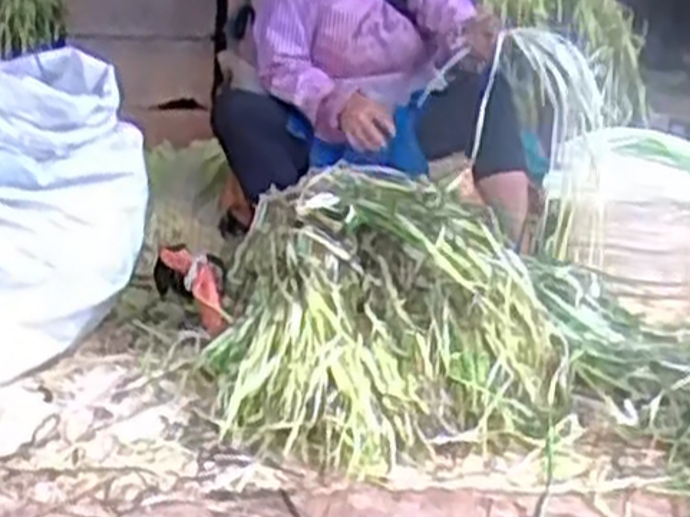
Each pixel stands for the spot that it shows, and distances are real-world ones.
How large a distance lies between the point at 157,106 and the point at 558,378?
59.50 inches

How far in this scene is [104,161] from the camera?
1874 millimetres

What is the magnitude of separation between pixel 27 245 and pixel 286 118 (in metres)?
0.627

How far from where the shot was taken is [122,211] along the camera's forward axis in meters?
1.888

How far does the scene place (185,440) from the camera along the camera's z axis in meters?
1.643

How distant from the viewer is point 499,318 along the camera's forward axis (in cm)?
176.7

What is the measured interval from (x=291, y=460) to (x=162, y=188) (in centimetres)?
107.5

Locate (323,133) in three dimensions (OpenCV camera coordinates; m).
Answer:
(-0.043, -0.247, 2.218)

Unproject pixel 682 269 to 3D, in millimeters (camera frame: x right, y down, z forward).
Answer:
(667, 23, 2224)

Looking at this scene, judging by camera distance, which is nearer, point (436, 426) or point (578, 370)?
point (436, 426)

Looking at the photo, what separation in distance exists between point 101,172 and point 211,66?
3.351 ft

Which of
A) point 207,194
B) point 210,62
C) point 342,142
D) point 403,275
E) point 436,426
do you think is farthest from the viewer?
point 210,62

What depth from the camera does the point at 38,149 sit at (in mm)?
1756

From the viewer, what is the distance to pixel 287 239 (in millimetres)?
1852

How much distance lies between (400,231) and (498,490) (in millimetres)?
484

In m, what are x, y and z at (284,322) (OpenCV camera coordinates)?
(-0.091, 0.098, 1.696)

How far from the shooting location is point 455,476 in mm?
1594

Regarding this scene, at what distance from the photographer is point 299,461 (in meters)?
1.579

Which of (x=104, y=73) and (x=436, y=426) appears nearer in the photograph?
(x=436, y=426)

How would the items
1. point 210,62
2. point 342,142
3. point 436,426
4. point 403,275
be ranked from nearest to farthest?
point 436,426
point 403,275
point 342,142
point 210,62

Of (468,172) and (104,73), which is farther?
(468,172)

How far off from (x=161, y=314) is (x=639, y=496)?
0.919 meters

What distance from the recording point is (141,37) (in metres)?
2.840
